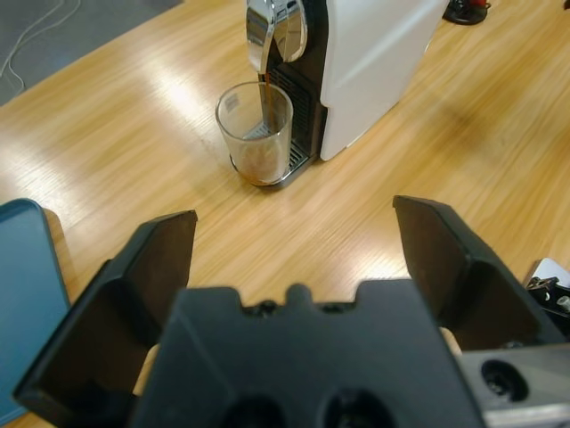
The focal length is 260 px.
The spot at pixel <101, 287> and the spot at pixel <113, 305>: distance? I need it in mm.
7 millimeters
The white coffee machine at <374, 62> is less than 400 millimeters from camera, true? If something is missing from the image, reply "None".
Yes
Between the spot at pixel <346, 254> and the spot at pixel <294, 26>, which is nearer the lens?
The spot at pixel <294, 26>
